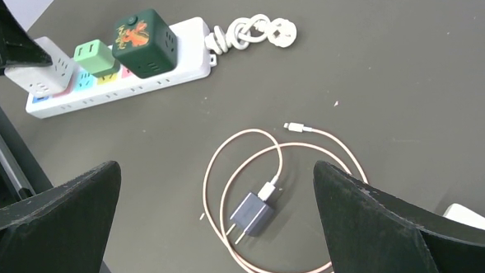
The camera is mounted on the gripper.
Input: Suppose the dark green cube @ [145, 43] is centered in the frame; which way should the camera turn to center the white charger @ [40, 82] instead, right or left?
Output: Left.
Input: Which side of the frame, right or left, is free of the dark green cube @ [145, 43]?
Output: Right.
